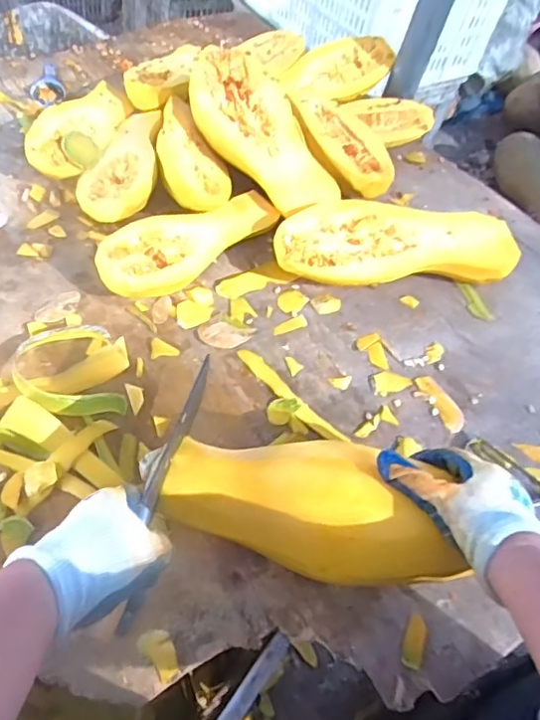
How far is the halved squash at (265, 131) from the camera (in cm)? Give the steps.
Endpoints: (204, 49), (300, 210)
Physical size ≈ 28.2 cm
Size in pixels = √((300 - 204)² + (210 - 49)²) = 187 px
Focal length ≈ 570 px
Depth = focal length · physical size / size in pixels = 570 · 28.2 / 187 = 86.0 cm
